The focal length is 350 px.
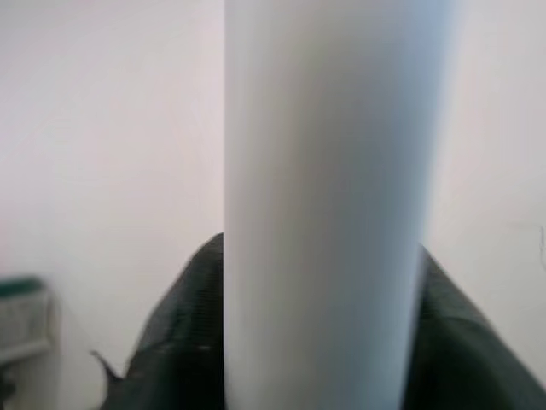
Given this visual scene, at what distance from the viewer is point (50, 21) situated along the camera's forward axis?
81.5 cm

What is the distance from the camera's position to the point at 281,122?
5.9cm

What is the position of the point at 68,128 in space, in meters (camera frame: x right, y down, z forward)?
(-0.499, -0.180, 0.836)

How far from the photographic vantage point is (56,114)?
2.760 ft

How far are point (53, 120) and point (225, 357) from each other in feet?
3.203

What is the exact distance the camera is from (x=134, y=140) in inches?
31.35

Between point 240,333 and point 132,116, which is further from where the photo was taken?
point 132,116

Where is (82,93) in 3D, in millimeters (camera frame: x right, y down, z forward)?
(-456, -259, 818)

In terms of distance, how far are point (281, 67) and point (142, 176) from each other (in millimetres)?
823

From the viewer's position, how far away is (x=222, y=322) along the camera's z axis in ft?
0.195

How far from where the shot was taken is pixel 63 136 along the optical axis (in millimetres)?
843

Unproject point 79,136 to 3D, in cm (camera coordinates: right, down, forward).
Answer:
(-46.9, -16.0, 83.0)

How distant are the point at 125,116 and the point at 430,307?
0.850m

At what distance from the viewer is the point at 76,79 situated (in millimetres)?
820

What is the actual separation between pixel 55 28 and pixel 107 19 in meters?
0.135

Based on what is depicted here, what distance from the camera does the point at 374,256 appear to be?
61 millimetres

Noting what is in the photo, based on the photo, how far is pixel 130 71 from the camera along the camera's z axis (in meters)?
0.791

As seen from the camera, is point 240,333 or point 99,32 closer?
point 240,333

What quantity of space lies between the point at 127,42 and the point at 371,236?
2.925 ft

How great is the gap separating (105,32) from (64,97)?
0.184 m

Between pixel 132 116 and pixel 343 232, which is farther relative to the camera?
pixel 132 116
